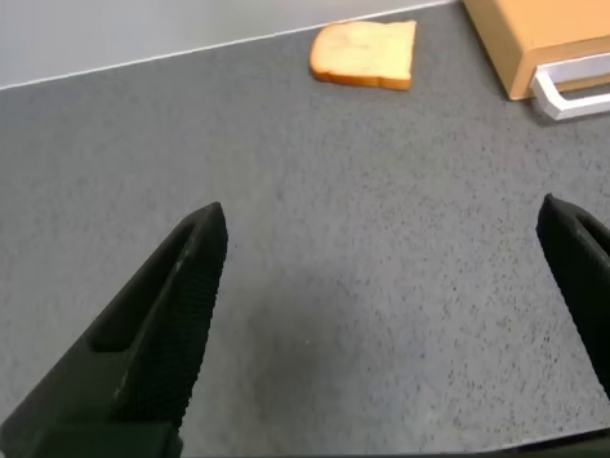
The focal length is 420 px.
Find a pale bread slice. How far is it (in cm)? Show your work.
Location: (361, 49)
Edges: (312, 47), (412, 56)
Span in the image = sqrt((412 - 312)**2 + (56 - 47)**2) = 100 px
Real span ~ 13.0 cm
Depth = focal length * real span / span in the image = 420 * 13.0 / 100 = 54.6 cm
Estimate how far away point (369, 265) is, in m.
0.418
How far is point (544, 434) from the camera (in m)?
0.339
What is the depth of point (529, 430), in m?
0.341
